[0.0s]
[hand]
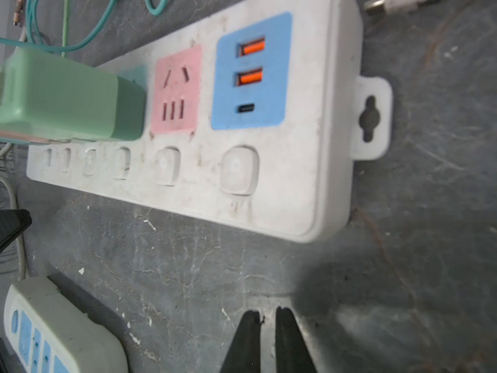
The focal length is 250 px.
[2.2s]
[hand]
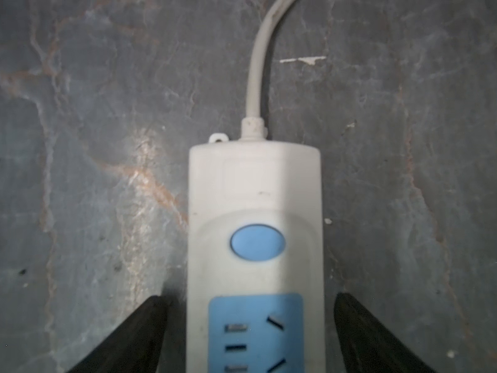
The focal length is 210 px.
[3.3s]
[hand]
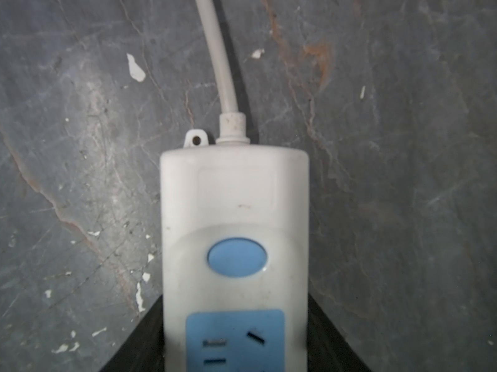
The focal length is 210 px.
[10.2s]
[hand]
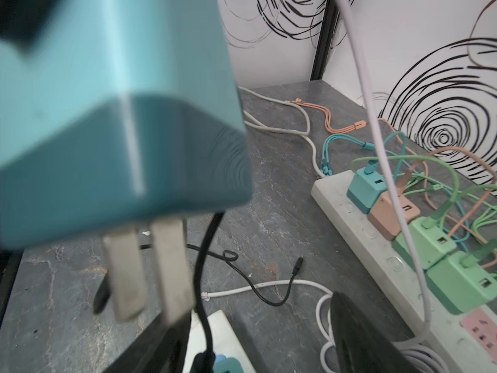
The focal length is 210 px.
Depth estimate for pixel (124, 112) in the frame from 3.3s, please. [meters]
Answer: 0.087 m.
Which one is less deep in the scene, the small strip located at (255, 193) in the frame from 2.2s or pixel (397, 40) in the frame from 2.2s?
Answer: The small strip located at (255, 193) in the frame from 2.2s.
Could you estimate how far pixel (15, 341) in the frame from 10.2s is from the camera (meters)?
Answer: 0.210 m.
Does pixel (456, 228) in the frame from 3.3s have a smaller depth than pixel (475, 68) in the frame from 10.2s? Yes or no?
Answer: Yes.
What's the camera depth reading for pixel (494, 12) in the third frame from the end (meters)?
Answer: 0.124 m.
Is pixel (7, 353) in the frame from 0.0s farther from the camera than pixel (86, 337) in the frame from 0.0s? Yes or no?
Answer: Yes.
